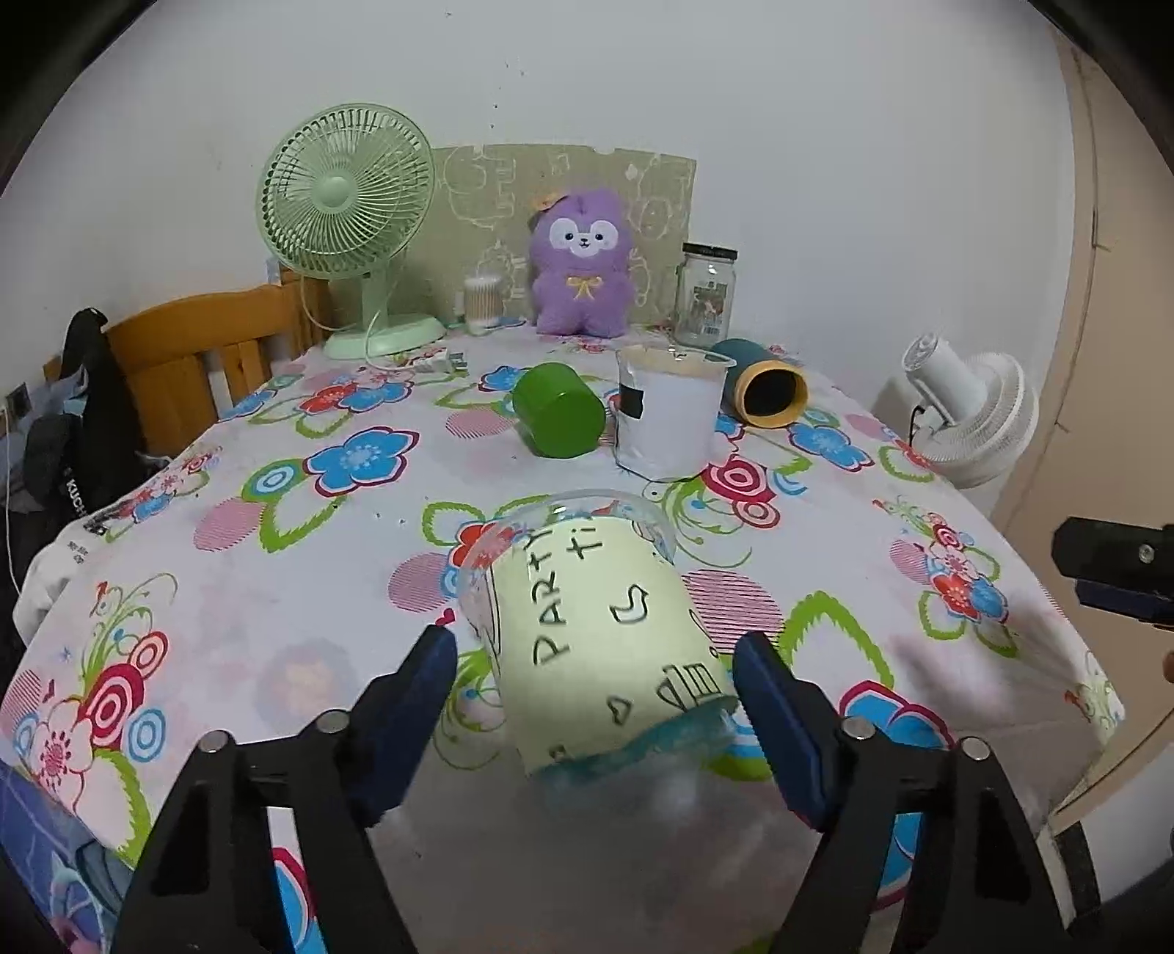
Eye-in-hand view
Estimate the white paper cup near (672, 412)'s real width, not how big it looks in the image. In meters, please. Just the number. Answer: 0.062
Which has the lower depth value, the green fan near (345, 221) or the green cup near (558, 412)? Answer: green cup
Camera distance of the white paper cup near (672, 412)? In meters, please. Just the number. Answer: 0.251
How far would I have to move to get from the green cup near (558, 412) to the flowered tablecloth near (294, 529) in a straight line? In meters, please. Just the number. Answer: 0.174
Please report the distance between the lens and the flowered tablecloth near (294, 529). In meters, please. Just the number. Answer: 0.217
